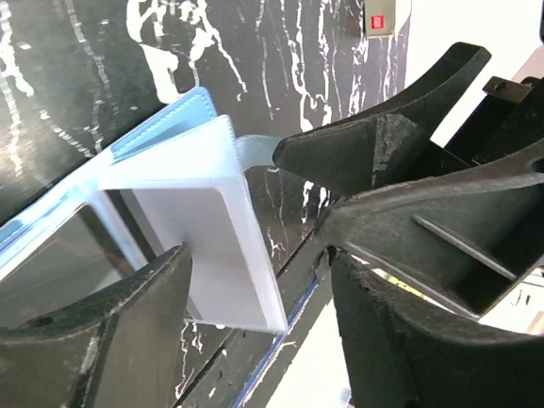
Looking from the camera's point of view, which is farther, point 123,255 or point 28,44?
point 123,255

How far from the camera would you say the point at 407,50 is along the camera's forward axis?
23.55 inches

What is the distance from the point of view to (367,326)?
0.334 ft

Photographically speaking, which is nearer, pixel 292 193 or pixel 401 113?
pixel 401 113

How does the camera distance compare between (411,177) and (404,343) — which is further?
(411,177)

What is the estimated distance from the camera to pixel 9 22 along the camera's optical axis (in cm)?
11.1

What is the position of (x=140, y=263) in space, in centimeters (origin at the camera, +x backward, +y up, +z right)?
(-17.1, -2.8, -6.2)

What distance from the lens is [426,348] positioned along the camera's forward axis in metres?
0.065

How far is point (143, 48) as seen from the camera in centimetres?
15.6

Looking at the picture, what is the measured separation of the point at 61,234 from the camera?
5.35 inches

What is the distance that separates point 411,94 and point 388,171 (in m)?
0.042

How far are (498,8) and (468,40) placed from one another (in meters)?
0.053

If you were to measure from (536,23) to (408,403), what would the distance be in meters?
0.658

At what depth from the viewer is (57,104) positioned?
0.128 m

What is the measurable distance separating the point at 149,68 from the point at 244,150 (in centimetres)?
7.6

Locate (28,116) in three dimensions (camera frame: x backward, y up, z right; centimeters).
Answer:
(-12.0, 2.9, -8.1)

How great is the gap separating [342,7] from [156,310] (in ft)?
1.058

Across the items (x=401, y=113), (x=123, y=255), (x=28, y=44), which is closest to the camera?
(x=28, y=44)

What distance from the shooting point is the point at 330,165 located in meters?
0.195

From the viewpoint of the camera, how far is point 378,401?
9.1cm

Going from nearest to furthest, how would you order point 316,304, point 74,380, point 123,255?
point 74,380, point 123,255, point 316,304

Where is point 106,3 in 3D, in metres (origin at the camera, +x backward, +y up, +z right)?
(-0.137, 0.075, -0.062)

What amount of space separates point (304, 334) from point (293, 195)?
175 mm
